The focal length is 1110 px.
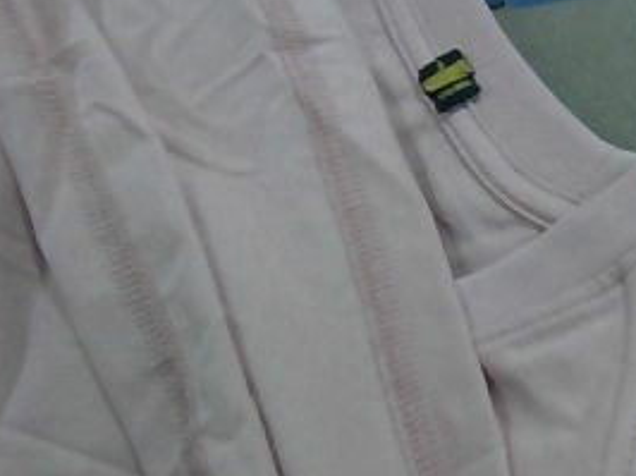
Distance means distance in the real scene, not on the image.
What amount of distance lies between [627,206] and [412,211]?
0.159 feet

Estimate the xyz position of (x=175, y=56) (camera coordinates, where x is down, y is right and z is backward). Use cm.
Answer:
(-4.5, -3.5, -28.8)

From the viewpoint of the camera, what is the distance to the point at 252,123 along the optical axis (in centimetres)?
27.1

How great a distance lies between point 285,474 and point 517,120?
103 millimetres

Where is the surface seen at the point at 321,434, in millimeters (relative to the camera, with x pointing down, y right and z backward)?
(40, 1, -227)

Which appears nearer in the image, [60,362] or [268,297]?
[268,297]

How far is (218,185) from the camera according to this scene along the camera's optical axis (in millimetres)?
266

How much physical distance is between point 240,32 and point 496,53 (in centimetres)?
6.3

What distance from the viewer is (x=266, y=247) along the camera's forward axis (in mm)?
254

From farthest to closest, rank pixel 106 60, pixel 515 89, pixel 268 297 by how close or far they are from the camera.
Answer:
1. pixel 106 60
2. pixel 515 89
3. pixel 268 297

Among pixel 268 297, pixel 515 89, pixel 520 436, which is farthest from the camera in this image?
pixel 515 89

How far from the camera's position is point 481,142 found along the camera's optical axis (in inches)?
10.52

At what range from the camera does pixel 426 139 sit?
0.27 metres

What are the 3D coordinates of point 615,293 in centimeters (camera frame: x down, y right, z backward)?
(1.1, 6.3, -23.0)

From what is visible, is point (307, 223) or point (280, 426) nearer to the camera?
point (280, 426)

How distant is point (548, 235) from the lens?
0.803 feet

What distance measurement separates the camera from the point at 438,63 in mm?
279

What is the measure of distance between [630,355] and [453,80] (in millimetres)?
88

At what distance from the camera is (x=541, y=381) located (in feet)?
0.74

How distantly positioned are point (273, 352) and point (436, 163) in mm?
65

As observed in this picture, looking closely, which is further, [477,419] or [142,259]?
[142,259]

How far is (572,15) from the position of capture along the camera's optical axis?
28.3 cm
